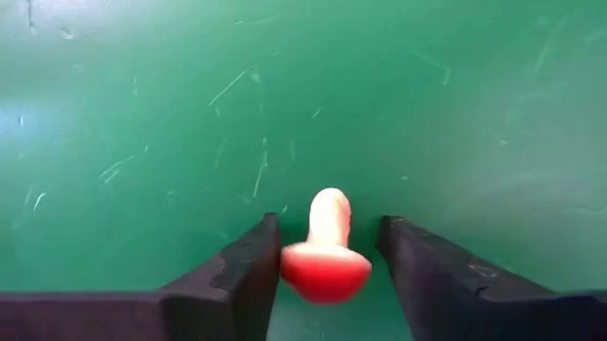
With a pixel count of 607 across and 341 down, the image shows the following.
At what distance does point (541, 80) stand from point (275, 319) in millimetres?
124

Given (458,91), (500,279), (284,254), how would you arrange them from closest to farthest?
(500,279) < (284,254) < (458,91)

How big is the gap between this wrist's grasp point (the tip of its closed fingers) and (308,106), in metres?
0.044

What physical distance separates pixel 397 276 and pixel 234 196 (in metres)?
0.062

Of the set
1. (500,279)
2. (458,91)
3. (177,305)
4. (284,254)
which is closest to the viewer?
(177,305)

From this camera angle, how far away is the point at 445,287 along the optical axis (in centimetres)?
6.8

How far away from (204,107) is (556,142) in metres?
0.124

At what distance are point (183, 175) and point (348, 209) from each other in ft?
0.204

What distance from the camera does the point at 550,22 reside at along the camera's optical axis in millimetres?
106

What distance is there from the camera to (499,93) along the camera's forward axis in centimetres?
10.6

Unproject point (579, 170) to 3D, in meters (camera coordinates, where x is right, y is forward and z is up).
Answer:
(0.091, 0.101, 0.001)

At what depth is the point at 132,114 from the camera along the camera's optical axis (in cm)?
11.9

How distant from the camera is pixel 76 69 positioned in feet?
0.401

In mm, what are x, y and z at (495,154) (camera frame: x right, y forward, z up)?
(65, 104, 6)

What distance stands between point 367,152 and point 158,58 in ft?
0.290

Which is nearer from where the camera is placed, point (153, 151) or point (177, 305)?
point (177, 305)

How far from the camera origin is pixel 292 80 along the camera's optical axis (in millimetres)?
113

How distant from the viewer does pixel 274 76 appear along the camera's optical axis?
4.50 inches

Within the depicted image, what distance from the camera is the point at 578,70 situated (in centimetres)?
10.4

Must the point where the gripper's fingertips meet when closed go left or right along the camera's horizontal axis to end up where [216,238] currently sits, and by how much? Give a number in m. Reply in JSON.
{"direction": "left", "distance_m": 0.043}

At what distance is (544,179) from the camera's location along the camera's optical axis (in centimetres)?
10.2

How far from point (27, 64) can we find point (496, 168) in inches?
7.27

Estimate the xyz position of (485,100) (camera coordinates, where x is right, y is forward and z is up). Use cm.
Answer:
(6.2, 10.6, 2.5)

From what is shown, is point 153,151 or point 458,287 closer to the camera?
point 458,287

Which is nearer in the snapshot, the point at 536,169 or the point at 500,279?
the point at 500,279

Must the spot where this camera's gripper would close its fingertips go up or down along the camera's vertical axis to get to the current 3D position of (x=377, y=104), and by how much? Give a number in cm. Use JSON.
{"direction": "up", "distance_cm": 4.4}

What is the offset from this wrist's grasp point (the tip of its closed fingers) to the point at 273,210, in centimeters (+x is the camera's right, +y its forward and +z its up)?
(-2.2, 0.1, 0.6)
